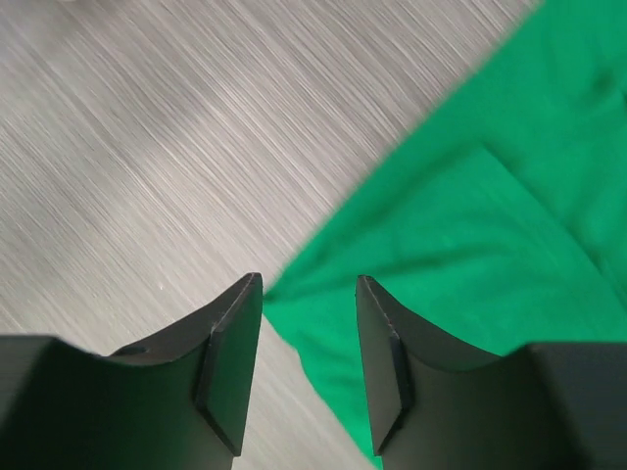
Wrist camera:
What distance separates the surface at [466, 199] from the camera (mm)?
262 mm.
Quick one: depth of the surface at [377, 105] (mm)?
273 mm.
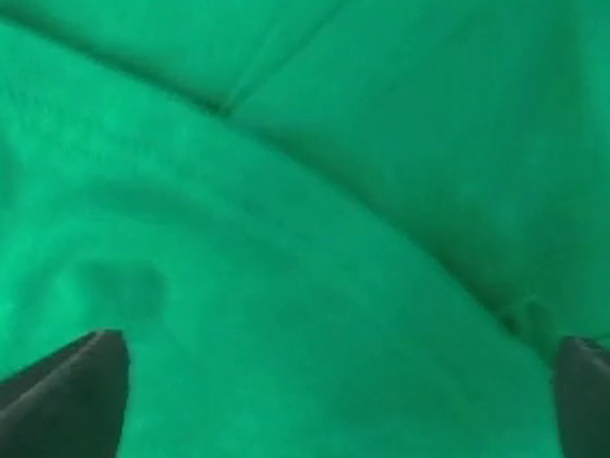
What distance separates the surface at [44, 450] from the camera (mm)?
110 mm.
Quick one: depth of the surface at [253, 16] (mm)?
192 mm.
